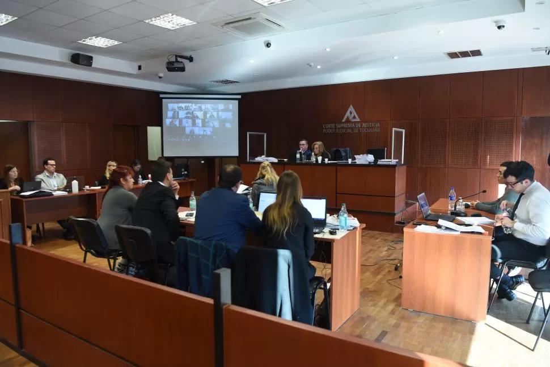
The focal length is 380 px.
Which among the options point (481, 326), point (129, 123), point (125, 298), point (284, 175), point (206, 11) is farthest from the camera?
point (129, 123)

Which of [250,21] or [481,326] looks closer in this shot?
[481,326]

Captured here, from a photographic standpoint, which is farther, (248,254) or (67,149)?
(67,149)

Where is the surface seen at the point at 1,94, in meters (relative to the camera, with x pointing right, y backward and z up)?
(-5.26, -7.36, 1.72)

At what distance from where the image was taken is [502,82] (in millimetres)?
7309

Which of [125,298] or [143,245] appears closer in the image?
[125,298]

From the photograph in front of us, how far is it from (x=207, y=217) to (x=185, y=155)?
7.62 metres

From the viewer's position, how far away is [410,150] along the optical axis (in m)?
8.34

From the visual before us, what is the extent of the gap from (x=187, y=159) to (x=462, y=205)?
747 cm

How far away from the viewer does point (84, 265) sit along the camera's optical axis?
1.93 metres

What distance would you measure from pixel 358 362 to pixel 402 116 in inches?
310

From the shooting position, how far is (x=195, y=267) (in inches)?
99.1

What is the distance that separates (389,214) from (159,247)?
14.5 feet

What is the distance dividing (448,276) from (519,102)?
17.8ft

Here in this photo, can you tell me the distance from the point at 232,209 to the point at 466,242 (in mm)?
2056

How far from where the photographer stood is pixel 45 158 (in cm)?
806

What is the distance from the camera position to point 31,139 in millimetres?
7930

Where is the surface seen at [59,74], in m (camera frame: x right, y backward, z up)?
(-4.42, -7.87, 2.24)

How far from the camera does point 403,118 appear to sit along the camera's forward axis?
27.3 feet

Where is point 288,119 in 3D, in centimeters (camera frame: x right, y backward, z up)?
(36, -991, 165)

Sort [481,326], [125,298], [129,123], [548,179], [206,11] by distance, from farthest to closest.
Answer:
[129,123] → [548,179] → [206,11] → [481,326] → [125,298]

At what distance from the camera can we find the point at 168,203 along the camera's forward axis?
3.25 metres

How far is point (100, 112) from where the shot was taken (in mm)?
9023
